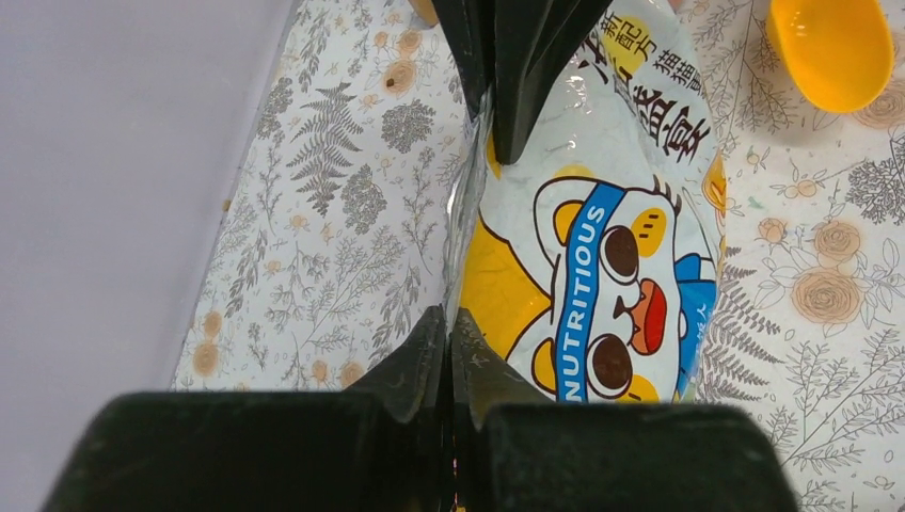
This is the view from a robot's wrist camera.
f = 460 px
fingertip distance (the scoop at [830, 37]) (centimetres) = 37.7
